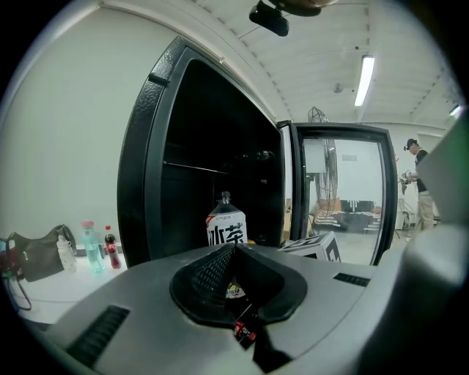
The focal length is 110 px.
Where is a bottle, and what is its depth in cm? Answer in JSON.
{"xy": [225, 222], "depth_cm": 19.6}
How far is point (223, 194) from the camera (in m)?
0.23
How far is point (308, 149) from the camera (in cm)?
30.7
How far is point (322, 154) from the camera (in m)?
0.29
